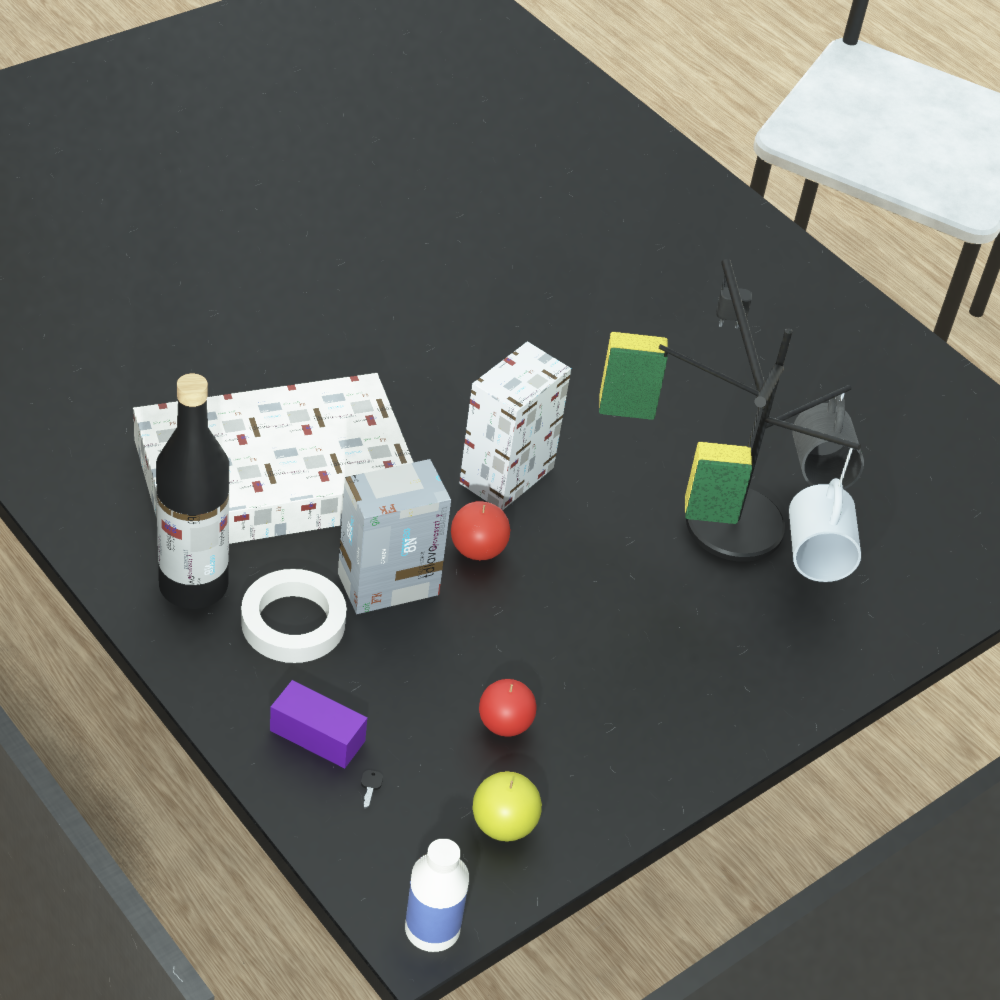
Depth check: is the mug at 824,532 in front of the spot at 325,174 from the camera's point of view?
=> yes
Which one is closer up, the spot at 941,92 or the bottle at 192,505?
=> the bottle at 192,505
How far from the camera would you say the spot at 537,823 is in metres?
=> 2.01 metres
Depth reading at the spot at 757,858 in metres?
=> 2.94 metres
